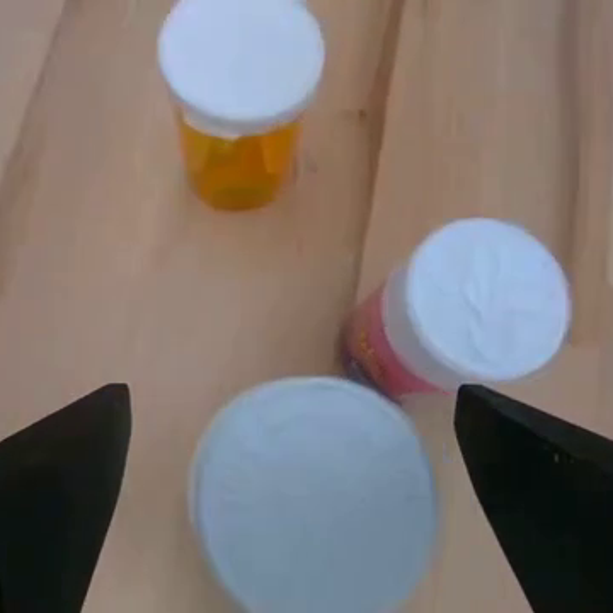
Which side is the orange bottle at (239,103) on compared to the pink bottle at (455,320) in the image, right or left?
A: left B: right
A: left
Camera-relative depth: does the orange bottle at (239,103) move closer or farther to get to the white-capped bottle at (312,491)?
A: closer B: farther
A: closer
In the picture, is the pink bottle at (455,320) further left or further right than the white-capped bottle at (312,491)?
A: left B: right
B: right
